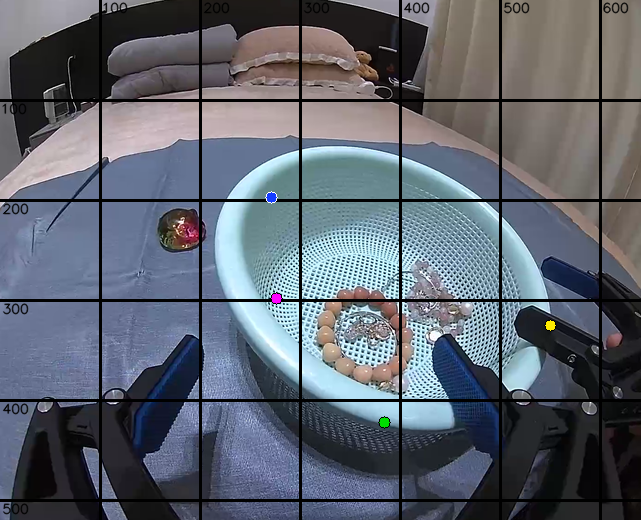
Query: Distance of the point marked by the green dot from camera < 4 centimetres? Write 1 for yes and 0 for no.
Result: 0
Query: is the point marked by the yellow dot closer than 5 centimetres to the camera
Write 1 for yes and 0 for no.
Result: 0
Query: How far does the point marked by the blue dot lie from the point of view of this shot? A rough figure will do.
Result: ~19 centimetres.
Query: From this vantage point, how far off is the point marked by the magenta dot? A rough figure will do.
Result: ~20 centimetres.
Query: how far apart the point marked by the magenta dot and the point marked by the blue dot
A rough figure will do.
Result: ~7 centimetres.
